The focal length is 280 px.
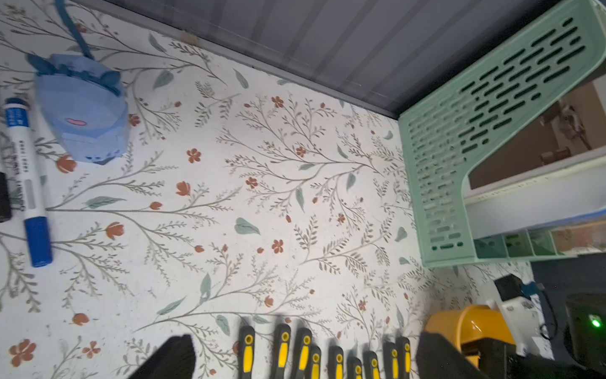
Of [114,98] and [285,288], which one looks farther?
[285,288]

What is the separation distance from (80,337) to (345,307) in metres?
0.276

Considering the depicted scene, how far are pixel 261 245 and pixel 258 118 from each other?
15.9 cm

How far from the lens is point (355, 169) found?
44.1 centimetres

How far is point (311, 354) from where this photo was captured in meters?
0.318

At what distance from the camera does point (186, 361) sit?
3.62 inches

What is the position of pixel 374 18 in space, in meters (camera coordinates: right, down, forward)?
(0.093, -0.209, 0.369)

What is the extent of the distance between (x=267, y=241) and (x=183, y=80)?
21.0 centimetres

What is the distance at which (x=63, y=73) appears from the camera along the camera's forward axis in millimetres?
197

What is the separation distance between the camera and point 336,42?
0.405 metres

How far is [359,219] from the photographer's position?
417 millimetres

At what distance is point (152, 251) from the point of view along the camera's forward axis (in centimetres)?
28.0

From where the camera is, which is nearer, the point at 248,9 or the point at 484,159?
the point at 248,9

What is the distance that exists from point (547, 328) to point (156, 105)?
79.7 centimetres

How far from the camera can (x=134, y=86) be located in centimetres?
31.4

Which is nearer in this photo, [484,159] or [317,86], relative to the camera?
[484,159]

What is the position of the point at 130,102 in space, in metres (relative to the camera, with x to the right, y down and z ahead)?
(-0.189, -0.089, 0.308)

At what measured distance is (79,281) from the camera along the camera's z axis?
9.72 inches

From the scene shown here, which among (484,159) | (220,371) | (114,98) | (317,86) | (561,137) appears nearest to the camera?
(114,98)

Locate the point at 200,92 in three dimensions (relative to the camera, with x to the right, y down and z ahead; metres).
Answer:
(-0.128, -0.113, 0.351)

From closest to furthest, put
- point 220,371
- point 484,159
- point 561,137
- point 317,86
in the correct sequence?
point 220,371 → point 561,137 → point 484,159 → point 317,86

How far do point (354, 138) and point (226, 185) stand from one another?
22.3 cm

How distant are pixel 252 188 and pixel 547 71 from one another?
0.366m
